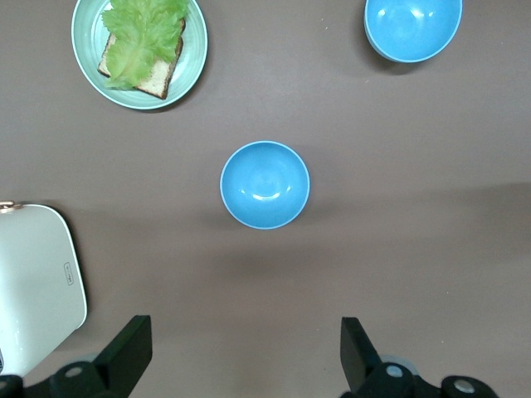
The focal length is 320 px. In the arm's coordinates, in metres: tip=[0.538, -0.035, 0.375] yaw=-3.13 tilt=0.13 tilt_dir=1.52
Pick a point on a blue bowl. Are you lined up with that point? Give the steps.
Blue bowl: pixel (264, 182)
Going straight down, the gripper lands at: (263, 192)
Error right in the picture ≈ 0.002 m
Error up in the picture ≈ 0.018 m
Picture right, in the arm's axes = (cos(yaw), sin(yaw)) = (cos(-3.13), sin(-3.13)) = (-1.000, -0.012)
Picture up, in the arm's axes = (-sin(yaw), cos(yaw)) = (0.012, -1.000)
Move = error right × picture right + error up × picture up = 0.002 × (-1.000, -0.012) + 0.018 × (0.012, -1.000) = (-0.002, -0.018) m
Goal = tip + move = (0.538, -0.035) + (-0.002, -0.018) = (0.536, -0.053) m
Distance to move = √((-0.002)² + (-0.018)²) = 0.018 m
Lined up (within 0.02 m)? 0.018 < 0.02, so yes
